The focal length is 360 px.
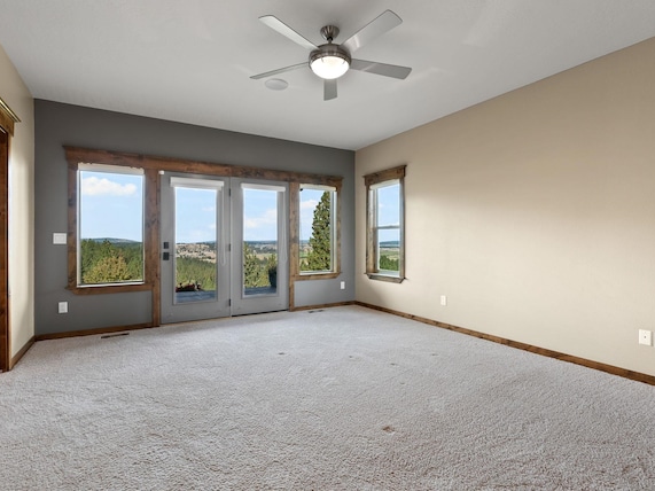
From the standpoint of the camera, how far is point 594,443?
2027 millimetres

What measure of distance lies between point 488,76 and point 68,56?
12.6 ft

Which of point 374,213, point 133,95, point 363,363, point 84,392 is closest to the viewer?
point 84,392

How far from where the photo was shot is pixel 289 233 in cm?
567

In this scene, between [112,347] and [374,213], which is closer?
[112,347]

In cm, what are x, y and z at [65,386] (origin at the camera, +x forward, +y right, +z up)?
(274, -201, -108)

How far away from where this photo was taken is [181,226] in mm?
4833

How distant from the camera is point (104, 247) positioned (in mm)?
4393

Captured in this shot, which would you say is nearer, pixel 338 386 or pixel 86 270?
pixel 338 386

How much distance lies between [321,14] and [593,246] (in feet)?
9.81

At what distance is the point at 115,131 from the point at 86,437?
3695mm

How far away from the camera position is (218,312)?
5.09 m

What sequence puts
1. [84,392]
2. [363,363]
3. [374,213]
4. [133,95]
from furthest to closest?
[374,213] > [133,95] > [363,363] > [84,392]

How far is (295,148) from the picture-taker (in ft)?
18.9

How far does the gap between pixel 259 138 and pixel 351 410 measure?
4.25 meters

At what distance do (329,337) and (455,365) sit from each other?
1.43 meters

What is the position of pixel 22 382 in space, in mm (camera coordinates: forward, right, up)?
(2794, -2391, -1074)

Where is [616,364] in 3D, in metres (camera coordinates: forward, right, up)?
(3.10, 2.44, -1.00)

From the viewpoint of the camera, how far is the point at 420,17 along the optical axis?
263 centimetres

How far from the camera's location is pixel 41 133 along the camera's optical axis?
404 cm

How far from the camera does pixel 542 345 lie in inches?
144

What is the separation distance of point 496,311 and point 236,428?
312 centimetres
